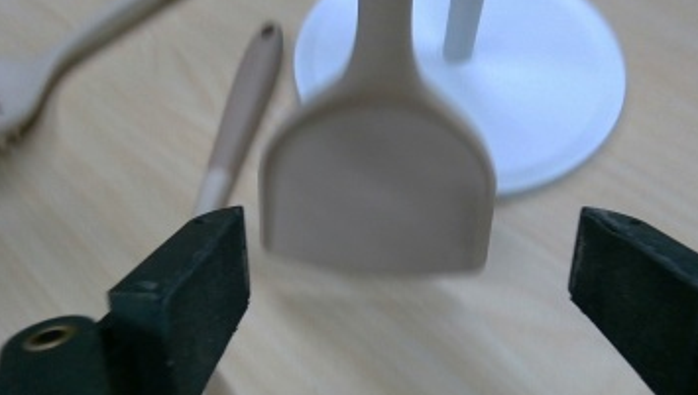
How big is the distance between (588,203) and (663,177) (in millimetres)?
50

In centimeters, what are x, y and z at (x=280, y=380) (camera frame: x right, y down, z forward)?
(-3.2, 8.5, 19.8)

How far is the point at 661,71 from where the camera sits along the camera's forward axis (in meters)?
0.271

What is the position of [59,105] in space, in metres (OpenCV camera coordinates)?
(-0.185, -0.059, 0.285)

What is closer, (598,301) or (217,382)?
(598,301)

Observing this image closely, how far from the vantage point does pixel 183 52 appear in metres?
0.301

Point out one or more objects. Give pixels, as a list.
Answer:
- blade (380,191)

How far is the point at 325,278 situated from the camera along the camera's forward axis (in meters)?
0.220

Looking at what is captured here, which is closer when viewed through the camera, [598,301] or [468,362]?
[598,301]

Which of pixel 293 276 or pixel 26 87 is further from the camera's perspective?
pixel 26 87

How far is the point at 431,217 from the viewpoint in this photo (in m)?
0.163

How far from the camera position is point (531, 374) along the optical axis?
0.192 metres

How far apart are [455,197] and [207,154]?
0.533 ft

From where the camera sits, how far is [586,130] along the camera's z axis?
0.780ft

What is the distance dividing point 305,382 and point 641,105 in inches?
10.14

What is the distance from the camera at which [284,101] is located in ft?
0.904

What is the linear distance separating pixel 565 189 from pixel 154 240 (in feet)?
0.749

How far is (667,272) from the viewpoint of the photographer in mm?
67
